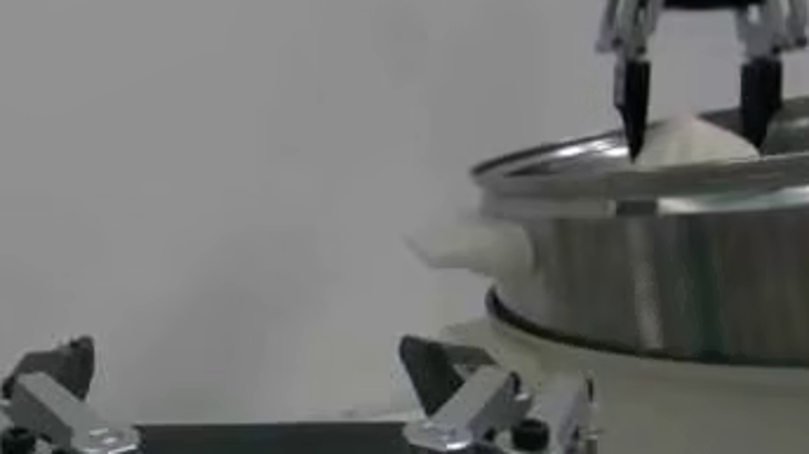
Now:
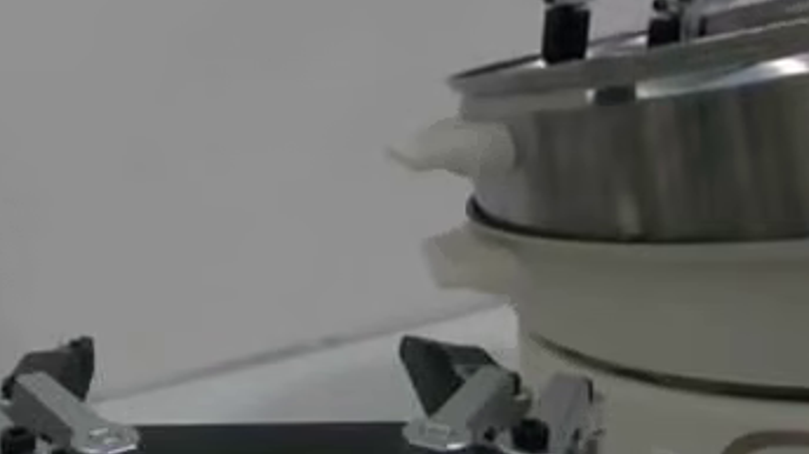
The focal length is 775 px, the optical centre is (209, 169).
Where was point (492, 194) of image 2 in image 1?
[511, 291]
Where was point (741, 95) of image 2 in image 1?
[766, 217]
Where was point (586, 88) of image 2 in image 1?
[608, 199]
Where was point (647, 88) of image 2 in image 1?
[670, 204]
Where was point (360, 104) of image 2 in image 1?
[387, 177]
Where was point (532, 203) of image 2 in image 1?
[551, 307]
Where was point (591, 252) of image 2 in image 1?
[612, 362]
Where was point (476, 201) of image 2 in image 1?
[495, 293]
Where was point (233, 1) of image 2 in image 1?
[263, 71]
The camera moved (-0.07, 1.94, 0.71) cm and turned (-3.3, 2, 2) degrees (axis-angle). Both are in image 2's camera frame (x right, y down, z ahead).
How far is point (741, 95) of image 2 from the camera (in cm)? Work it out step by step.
Match in image 1: (766, 217)
Lens distortion: small
Without the rotation = (766, 217) rotated by (3.3, -2, -2) degrees = (726, 153)
Parallax in y = 153 - 95 = 58 px
Pixels from centre = 153 - 169 = -16 px
Depth = (focal length × move down - pixels from centre × move ahead) / parallax = (775 × 1.94 - (-16) × 0.71) / 58 = (1503.5 - (-11.36)) / 58 = 1514.86 / 58 = 26.1 cm
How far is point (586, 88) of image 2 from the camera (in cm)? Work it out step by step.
Match in image 1: (608, 199)
Lens distortion: small
Without the rotation = (608, 199) rotated by (3.3, -2, -2) degrees = (574, 141)
Parallax in y = 141 - 88 = 53 px
Pixels from centre = 141 - 169 = -28 px
Depth = (focal length × move down - pixels from centre × move ahead) / parallax = (775 × 1.94 - (-28) × 0.71) / 53 = (1503.5 - (-19.88)) / 53 = 1523.38 / 53 = 28.7 cm
